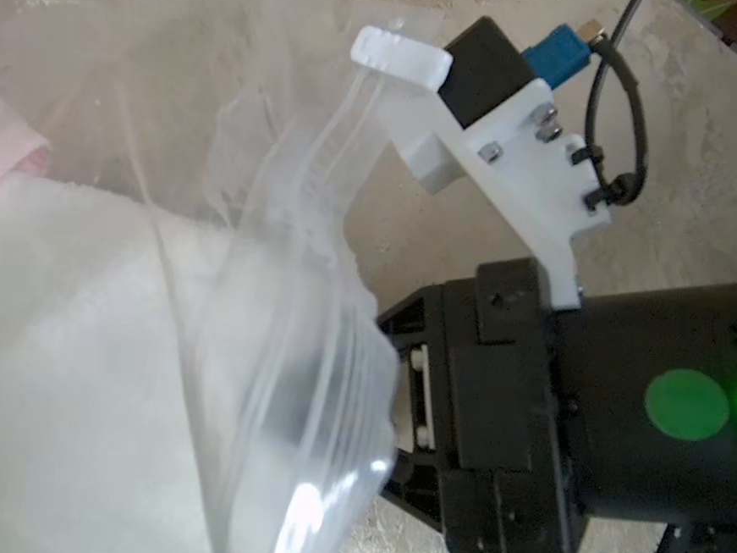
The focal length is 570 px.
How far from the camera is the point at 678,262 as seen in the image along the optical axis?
0.367m

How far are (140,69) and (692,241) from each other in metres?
0.322

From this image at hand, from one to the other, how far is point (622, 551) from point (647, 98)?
9.97 inches

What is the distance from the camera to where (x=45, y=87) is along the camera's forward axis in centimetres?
24.2

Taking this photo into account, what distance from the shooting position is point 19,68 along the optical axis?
0.240 m

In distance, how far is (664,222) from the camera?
37.2 centimetres

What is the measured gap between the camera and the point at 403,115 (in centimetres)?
19.8

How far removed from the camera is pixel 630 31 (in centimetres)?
41.8

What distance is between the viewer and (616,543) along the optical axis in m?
0.292

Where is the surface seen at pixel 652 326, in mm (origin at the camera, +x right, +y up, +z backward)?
(67, -12, -161)

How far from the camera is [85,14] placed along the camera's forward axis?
0.862ft

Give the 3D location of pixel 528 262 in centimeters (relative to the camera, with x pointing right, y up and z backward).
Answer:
(3.7, 0.3, -15.5)

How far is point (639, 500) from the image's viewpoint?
0.516 feet

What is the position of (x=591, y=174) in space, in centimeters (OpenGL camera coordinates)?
(6.5, 2.9, -19.6)
